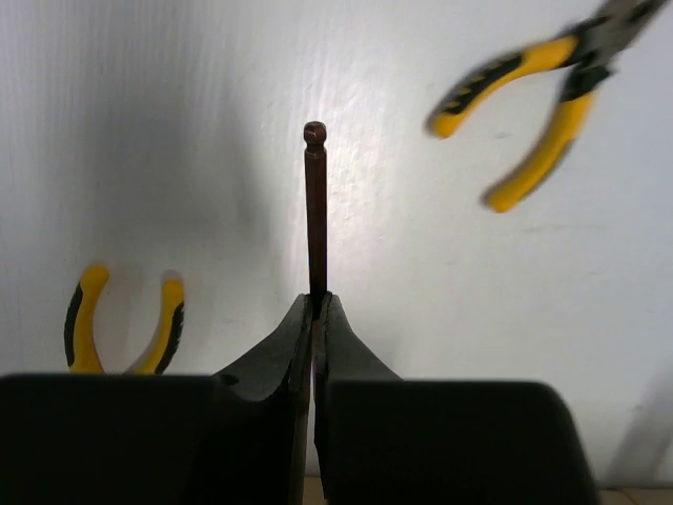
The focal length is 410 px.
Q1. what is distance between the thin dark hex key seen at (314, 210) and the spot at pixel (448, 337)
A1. 18.7 centimeters

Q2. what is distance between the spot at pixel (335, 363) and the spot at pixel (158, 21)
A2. 18.2 centimeters

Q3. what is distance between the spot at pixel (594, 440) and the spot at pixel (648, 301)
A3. 12.4 centimeters

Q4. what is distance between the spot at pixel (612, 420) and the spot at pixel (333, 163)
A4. 30.5 centimeters

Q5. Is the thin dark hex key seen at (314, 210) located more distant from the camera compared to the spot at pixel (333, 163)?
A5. nope

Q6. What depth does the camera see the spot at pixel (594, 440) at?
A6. 33.0 centimeters

